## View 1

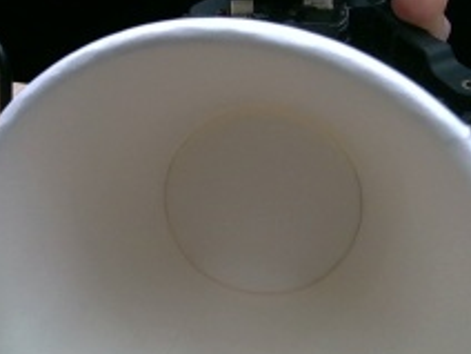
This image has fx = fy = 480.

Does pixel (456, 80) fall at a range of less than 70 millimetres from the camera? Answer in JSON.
{"value": false}
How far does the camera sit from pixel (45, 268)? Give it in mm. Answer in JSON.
{"value_mm": 76}
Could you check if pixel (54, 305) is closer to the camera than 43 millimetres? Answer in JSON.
{"value": false}
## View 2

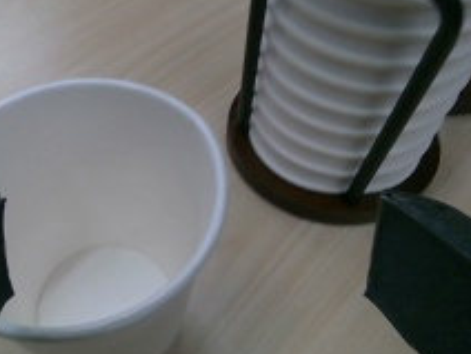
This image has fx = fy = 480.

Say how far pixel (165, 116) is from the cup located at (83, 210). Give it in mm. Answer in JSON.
{"value_mm": 64}
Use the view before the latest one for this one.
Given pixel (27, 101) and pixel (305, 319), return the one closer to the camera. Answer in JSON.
{"value": "pixel (27, 101)"}
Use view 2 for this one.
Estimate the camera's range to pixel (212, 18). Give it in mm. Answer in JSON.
{"value_mm": 336}
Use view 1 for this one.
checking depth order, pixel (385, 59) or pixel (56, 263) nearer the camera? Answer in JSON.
{"value": "pixel (56, 263)"}
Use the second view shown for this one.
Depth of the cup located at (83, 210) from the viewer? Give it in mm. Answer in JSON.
{"value_mm": 194}
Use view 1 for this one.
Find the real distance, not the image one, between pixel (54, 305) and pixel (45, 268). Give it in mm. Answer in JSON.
{"value_mm": 7}
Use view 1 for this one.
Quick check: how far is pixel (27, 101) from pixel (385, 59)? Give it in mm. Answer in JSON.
{"value_mm": 158}
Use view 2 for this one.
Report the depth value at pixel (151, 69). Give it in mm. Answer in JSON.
{"value_mm": 298}
